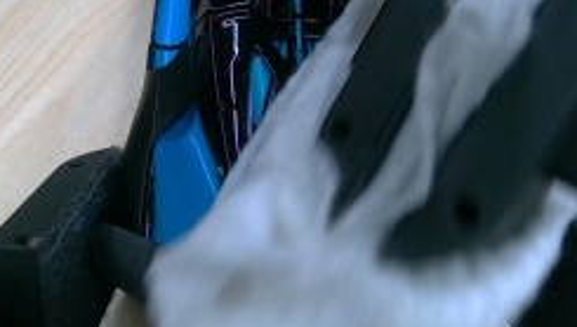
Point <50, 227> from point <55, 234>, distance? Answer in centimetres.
I get 0.1 centimetres.
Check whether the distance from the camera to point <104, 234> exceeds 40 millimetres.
Yes
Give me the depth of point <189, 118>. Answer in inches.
Point <189, 118> sits about 3.4 inches away.
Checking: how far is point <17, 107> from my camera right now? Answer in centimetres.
Roughly 12.7 centimetres from the viewpoint.
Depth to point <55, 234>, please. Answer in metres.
Close to 0.064 metres.
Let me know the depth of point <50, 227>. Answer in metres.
0.064 metres from the camera.
